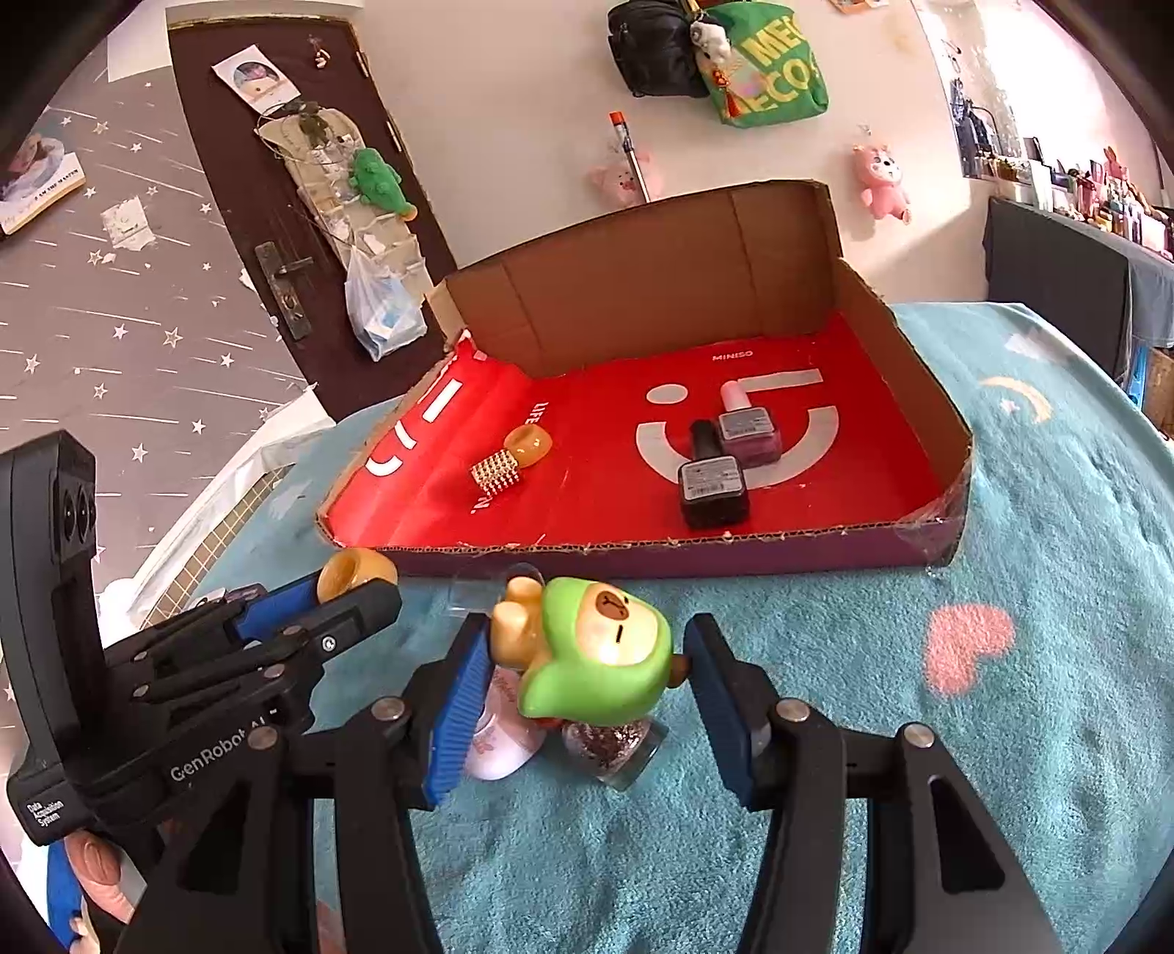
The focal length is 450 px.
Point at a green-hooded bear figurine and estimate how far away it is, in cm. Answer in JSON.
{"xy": [588, 647], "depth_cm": 9.9}
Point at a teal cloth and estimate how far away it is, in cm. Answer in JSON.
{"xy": [540, 859], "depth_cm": 13.2}
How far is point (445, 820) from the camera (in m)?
0.15
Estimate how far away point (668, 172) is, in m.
1.03
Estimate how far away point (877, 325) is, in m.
0.21
